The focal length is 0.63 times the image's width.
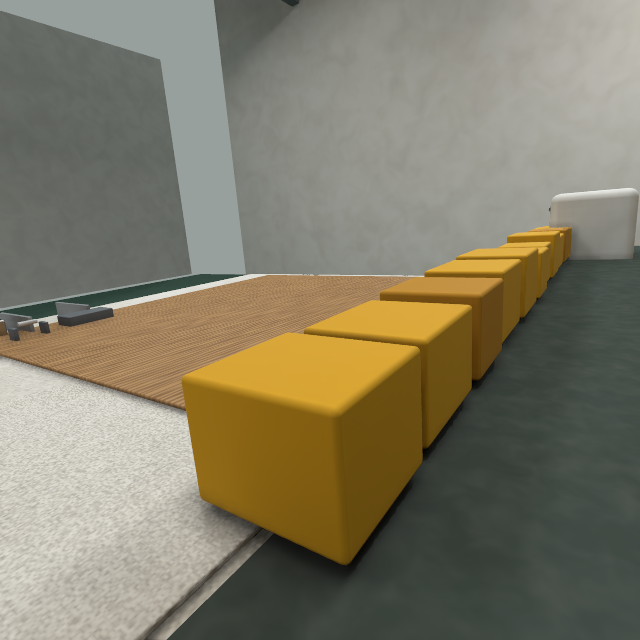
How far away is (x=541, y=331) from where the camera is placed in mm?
1177

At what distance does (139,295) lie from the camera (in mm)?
8000

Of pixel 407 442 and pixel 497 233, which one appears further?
pixel 497 233

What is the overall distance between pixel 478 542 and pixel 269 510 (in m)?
0.229

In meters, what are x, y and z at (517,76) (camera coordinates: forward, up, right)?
(4.971, 2.910, 2.360)

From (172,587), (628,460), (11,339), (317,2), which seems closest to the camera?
(172,587)

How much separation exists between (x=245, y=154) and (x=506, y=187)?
14.923 feet

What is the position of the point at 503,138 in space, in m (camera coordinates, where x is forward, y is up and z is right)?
(5.204, 2.271, 2.296)

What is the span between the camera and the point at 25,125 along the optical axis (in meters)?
7.855

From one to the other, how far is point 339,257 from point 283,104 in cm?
267.9

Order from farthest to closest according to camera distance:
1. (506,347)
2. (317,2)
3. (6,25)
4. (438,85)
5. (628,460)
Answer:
(6,25), (317,2), (438,85), (506,347), (628,460)

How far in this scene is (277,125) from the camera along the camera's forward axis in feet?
23.045

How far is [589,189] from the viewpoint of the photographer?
190.38 inches

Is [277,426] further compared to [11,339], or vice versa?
[11,339]

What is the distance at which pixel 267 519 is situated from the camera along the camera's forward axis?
454mm

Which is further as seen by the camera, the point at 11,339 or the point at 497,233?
the point at 497,233

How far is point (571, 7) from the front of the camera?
454.8 cm

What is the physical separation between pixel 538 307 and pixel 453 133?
15.874 ft

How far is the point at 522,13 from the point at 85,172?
8.338m

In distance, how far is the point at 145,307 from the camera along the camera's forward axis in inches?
76.02

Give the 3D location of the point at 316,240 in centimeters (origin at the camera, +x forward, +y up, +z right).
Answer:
(712.6, 136.2, -6.0)

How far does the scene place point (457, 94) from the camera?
5.378 m

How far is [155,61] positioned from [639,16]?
967.8 centimetres
